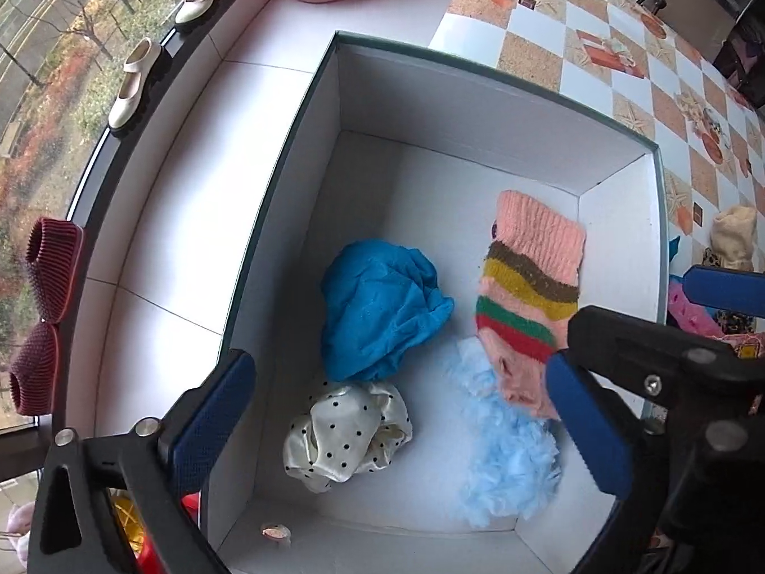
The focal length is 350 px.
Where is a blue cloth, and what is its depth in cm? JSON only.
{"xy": [385, 300], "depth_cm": 16.9}
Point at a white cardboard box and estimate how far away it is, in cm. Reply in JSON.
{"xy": [403, 145], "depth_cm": 24.3}
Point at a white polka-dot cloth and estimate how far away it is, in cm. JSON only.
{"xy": [356, 427], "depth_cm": 15.4}
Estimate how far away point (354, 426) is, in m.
0.155
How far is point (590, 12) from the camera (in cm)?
30.9
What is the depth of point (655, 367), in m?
0.060
